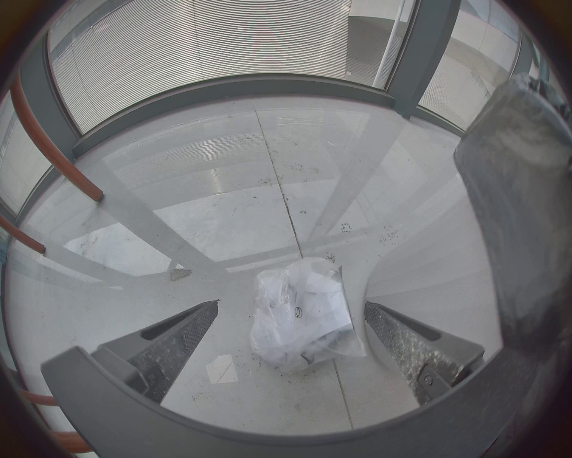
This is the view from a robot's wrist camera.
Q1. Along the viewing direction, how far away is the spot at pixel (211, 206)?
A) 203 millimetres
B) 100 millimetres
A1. A

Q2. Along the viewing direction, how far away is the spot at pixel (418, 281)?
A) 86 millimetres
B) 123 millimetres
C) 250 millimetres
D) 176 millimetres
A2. D

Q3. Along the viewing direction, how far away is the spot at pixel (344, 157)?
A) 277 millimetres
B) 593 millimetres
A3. A

